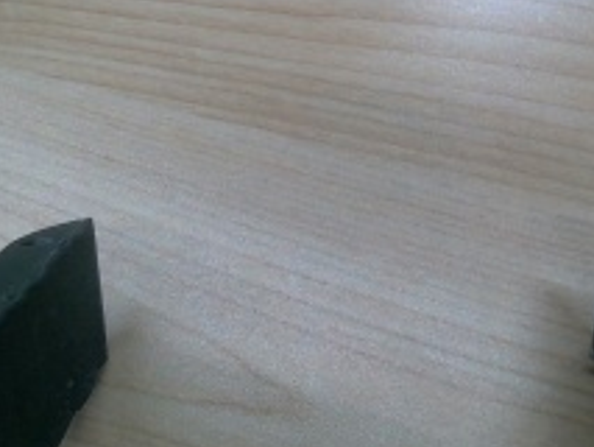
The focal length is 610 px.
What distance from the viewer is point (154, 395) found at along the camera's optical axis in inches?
3.87

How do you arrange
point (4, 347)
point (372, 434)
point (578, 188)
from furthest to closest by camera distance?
1. point (578, 188)
2. point (372, 434)
3. point (4, 347)

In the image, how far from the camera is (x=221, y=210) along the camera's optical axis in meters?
0.114

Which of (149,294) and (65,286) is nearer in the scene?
(65,286)

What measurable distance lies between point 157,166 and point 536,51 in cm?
8.5

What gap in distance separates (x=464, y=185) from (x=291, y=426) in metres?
0.055

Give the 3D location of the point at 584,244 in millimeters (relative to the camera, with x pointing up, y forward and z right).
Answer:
(-4, 110, 53)

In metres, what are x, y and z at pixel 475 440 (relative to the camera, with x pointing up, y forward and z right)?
(-0.034, 0.095, 0.028)

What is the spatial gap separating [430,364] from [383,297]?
14mm

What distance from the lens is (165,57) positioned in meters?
0.132

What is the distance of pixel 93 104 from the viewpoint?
125 millimetres

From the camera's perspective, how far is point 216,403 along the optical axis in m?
0.097

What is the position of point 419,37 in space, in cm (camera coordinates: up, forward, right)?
(4.1, 13.4, 2.7)

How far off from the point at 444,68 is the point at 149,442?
0.094m

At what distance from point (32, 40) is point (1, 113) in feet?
0.067

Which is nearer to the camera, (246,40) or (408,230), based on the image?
(408,230)

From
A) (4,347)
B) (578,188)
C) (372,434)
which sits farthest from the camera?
(578,188)

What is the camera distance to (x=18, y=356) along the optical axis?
6.6cm

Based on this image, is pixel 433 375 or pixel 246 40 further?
pixel 246 40

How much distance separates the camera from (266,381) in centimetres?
9.9

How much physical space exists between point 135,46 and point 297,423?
0.087 meters

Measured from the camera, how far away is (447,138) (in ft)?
0.398

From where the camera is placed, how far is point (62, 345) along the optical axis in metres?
0.077
